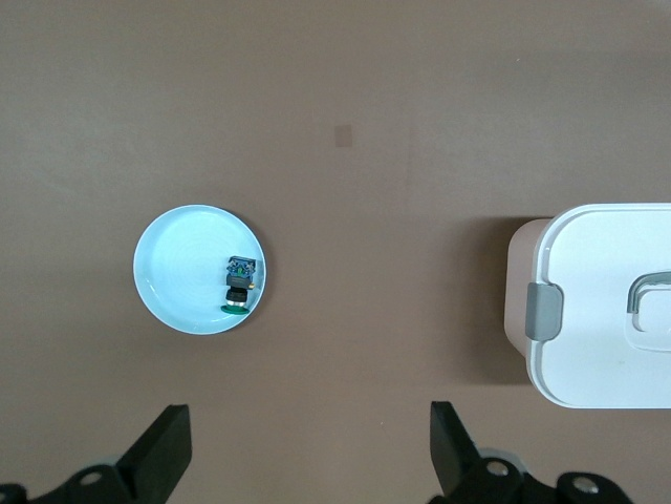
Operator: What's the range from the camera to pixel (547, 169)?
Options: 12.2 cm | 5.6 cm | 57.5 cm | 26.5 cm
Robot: 57.5 cm
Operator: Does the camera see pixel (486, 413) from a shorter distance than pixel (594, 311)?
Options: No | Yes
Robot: No
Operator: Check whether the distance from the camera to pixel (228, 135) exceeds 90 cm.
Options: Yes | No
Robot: No
